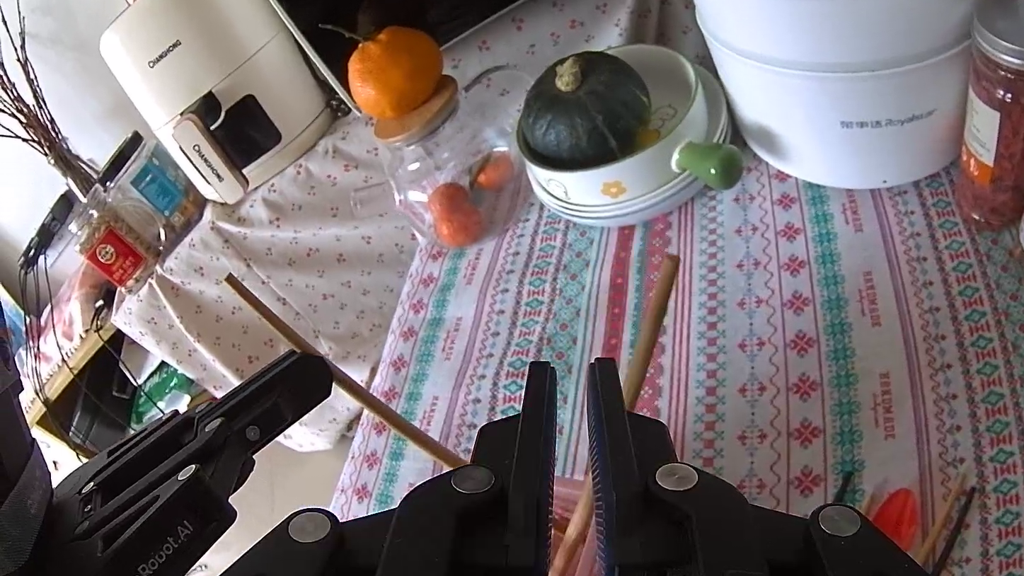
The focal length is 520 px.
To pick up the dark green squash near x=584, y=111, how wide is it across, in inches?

about 4.1 in

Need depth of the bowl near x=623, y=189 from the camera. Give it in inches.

about 14.5 in

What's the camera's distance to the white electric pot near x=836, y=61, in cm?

about 25.7 cm

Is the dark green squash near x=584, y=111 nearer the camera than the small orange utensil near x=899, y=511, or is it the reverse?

the small orange utensil

